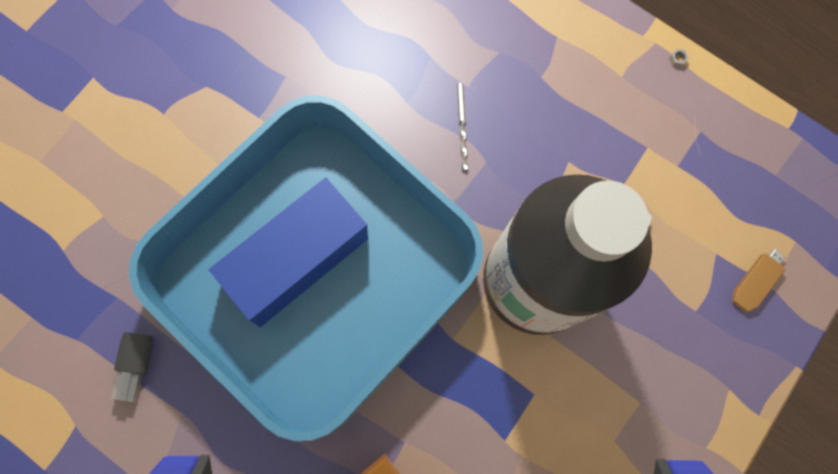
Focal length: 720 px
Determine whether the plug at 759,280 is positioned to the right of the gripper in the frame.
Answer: Yep.
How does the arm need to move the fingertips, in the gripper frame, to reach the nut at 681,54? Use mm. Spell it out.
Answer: One hundred fifty-seven millimetres to the right, eighteen millimetres up, three hundred sixty-four millimetres forward.
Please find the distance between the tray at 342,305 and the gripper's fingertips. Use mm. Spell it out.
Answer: Two hundred eighty-two millimetres.
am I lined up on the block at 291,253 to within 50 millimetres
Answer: Nope.
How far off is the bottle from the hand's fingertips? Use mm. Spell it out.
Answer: One hundred eighty-four millimetres.
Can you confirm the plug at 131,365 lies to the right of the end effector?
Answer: Nope.
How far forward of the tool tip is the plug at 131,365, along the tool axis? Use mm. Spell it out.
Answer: Two hundred twenty-three millimetres.
